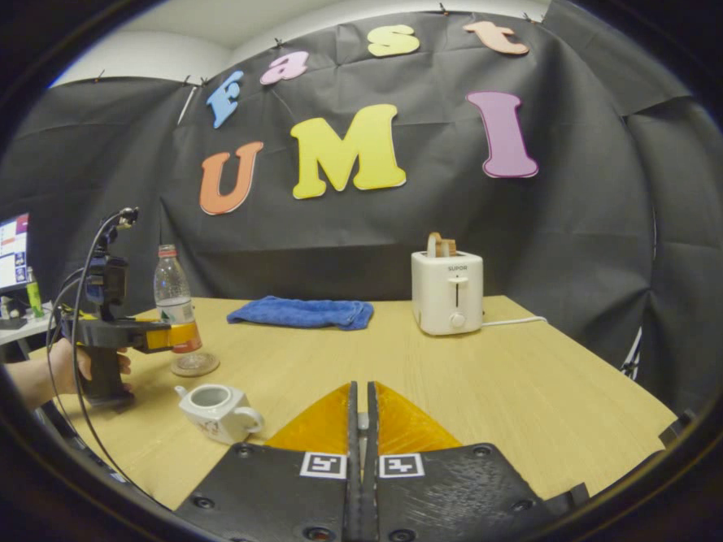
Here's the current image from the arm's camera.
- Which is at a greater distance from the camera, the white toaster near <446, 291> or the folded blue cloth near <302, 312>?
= folded blue cloth
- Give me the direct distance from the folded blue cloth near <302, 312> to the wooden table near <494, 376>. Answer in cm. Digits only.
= 46.9
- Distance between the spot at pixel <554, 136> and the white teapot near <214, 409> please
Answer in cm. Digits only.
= 89.4
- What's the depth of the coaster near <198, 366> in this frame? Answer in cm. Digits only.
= 34.1
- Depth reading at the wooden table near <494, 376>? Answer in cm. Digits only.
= 29.4
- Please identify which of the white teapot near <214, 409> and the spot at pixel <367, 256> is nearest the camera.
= white teapot near <214, 409>
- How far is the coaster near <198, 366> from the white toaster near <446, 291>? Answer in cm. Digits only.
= 45.9
